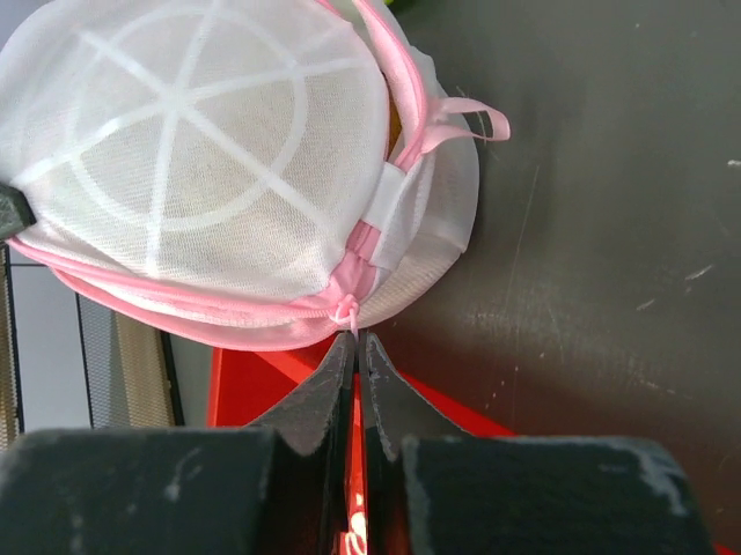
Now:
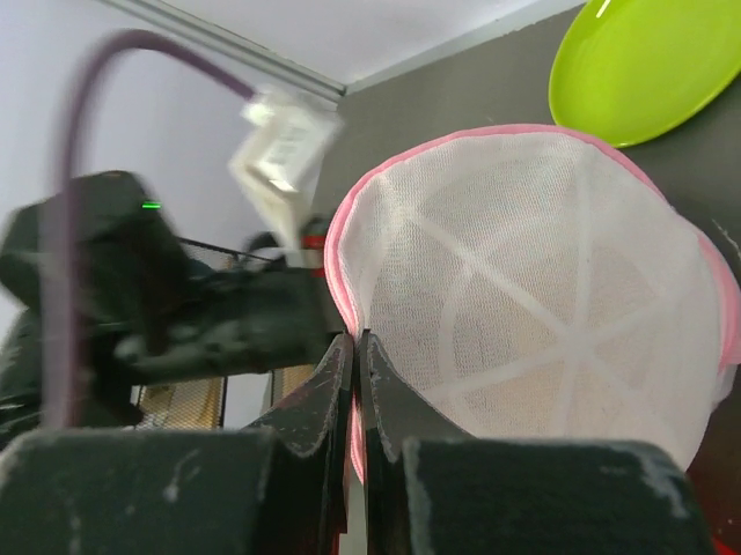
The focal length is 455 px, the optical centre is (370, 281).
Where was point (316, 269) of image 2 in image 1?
out of view
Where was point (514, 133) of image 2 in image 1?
out of view
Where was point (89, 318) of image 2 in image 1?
out of view
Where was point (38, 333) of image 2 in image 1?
out of view
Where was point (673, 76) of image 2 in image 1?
out of view
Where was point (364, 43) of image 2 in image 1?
out of view
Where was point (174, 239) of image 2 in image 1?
moved
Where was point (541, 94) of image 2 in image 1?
out of view
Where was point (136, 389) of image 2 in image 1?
out of view
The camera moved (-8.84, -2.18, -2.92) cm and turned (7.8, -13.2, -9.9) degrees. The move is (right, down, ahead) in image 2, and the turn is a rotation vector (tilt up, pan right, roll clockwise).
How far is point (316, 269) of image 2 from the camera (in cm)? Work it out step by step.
Same point in image 1: out of view, so can't triangulate
Depth by eye ≈ 21.5 cm
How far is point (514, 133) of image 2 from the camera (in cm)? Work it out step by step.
Same point in image 1: out of view, so can't triangulate
Depth by eye ≈ 17.7 cm
